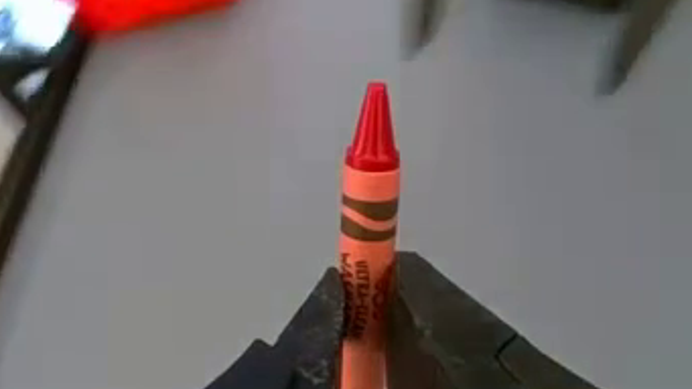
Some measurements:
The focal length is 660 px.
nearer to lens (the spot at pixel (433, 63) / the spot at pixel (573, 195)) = the spot at pixel (573, 195)
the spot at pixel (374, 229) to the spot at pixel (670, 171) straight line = 30.1 cm
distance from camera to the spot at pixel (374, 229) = 9.4 cm
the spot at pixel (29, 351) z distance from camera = 37.6 cm
